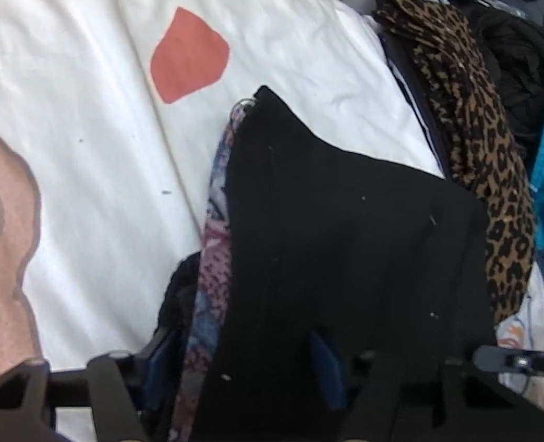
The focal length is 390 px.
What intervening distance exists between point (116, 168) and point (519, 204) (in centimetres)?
36.1

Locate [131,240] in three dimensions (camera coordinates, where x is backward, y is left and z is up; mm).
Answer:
(-157, 61, -8)

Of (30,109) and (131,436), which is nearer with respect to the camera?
(131,436)

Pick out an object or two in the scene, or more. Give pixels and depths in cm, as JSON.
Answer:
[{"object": "leopard-print garment", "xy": [476, 151], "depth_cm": 30.9}, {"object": "white bed sheet", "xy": [38, 52], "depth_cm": 15.9}, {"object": "black knit garment", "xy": [330, 234], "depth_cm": 19.0}]

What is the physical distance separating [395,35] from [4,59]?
337 millimetres

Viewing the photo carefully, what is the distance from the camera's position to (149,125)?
180 millimetres

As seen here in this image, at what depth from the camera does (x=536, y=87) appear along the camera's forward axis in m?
0.437

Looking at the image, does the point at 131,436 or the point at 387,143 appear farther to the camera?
the point at 387,143

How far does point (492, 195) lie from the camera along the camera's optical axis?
0.317 meters

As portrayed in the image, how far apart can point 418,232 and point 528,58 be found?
40.2 cm

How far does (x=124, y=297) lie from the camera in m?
0.147

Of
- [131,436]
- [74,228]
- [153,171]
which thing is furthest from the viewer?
[153,171]

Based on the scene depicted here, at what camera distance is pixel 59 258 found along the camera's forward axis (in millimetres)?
136

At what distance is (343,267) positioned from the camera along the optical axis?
7.43 inches

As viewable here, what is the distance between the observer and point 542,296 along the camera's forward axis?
449 mm

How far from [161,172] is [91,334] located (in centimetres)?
8.1

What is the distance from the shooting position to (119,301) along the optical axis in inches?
5.72

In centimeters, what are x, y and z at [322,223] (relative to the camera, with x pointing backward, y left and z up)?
(-19.0, -2.5, -0.1)
